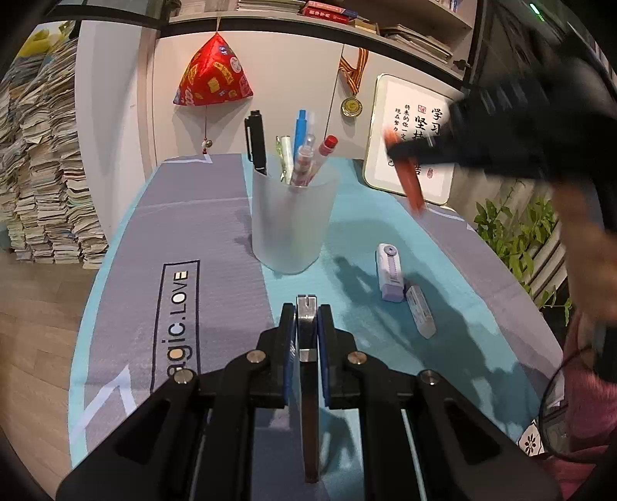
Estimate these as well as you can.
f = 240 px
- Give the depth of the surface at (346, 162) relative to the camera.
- 0.494 m
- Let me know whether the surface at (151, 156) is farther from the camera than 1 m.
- No
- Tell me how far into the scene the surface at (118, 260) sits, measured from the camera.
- 0.193 m
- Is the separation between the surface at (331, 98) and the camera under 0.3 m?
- No
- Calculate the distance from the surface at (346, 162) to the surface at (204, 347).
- 0.461 m
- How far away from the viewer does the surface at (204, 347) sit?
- 0.155 m
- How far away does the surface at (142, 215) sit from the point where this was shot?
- 0.253 m
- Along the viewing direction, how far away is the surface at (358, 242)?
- 0.286 m
